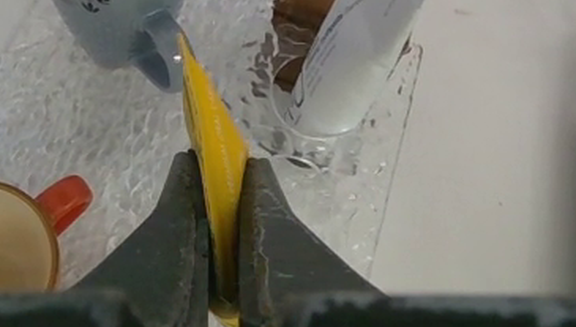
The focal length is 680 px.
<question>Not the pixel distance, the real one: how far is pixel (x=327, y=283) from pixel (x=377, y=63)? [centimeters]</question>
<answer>14.8</answer>
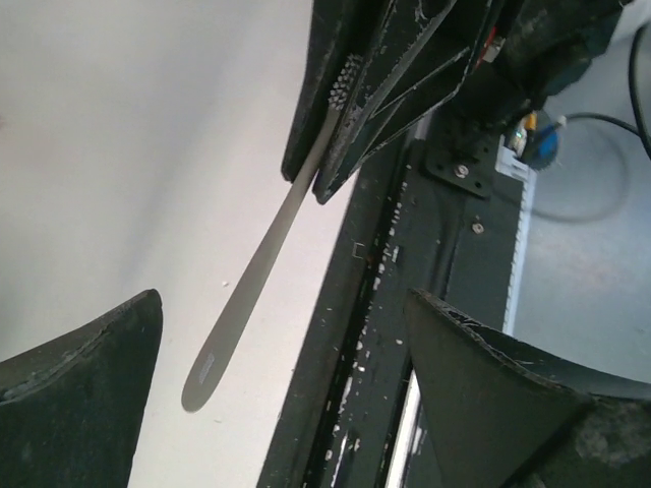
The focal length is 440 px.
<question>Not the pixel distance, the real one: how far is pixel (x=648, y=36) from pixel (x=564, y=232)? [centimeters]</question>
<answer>33.3</answer>
